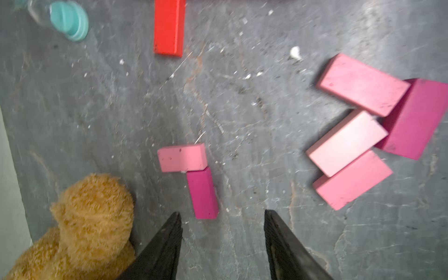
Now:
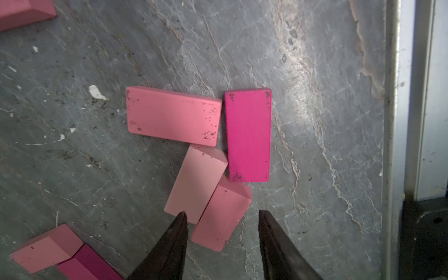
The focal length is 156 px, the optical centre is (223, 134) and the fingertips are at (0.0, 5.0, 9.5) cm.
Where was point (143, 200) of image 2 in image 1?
[280, 146]
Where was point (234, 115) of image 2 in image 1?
[416, 97]
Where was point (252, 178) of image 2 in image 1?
[405, 153]
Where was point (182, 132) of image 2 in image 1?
[364, 98]
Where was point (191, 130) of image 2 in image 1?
[373, 98]
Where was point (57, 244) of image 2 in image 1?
[201, 154]
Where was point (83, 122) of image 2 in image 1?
[271, 70]
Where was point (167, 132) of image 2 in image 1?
[352, 93]
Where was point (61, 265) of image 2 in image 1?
[190, 173]
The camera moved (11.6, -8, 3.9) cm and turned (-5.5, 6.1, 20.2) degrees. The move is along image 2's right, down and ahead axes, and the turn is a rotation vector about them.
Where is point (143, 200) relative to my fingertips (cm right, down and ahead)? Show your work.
Match in image 1: (280, 146)
Lens distortion: small
With the camera's turn undone = (280, 146) rotated by (5.5, -6.1, -20.2) degrees = (260, 114)
Shift in x = 260 - 143 = 117 px
Pixels from centre = 260 - 223 = 37 px
Depth = (focal length * move right - pixels from centre * move ahead) / shift = (156 * 11.6 - 37 * 3.9) / 117 = (1809.6 - 144.3) / 117 = 1665.3 / 117 = 14.2 cm
Right of the camera: about -7.2 cm
Down from the camera: about 5.7 cm
Offset = (right, down, depth) - fingertips = (-7.2, 5.7, 14.2) - (0.0, 5.0, 9.5) = (-7.2, 0.7, 4.7) cm
Is that point where the fingertips would close? no
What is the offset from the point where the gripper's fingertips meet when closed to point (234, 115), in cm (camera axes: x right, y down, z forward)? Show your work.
Match in image 1: (416, 97)
Lens distortion: small
With the camera's turn undone = (416, 97) rotated by (5.5, -6.1, -20.2) degrees = (362, 28)
Shift in x = 362 - 234 = 128 px
Pixels from centre = 362 - 223 = 139 px
Depth = (focal length * move right - pixels from centre * move ahead) / shift = (156 * 11.6 - 139 * 3.9) / 128 = (1809.6 - 542.1) / 128 = 1267.5 / 128 = 9.9 cm
Right of the camera = (x - centre x) * depth / focal length = (234 - 223) * 9.9 / 156 = 0.7 cm
Down from the camera = (y - centre y) * depth / focal length = (115 - 134) * 9.9 / 156 = -1.2 cm
Offset = (right, down, depth) - fingertips = (0.7, -1.2, 9.9) - (0.0, 5.0, 9.5) = (0.7, -6.2, 0.4) cm
Is that point where the fingertips would close? no
